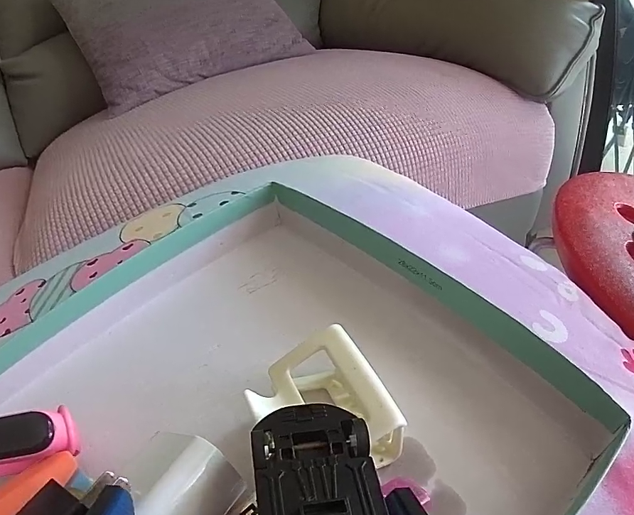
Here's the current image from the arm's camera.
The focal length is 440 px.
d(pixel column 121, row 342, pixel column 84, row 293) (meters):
0.03
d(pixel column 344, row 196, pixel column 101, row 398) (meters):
0.21
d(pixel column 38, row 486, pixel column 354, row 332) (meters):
0.16
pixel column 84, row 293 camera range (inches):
8
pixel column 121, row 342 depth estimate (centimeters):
22
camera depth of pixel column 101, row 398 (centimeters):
19
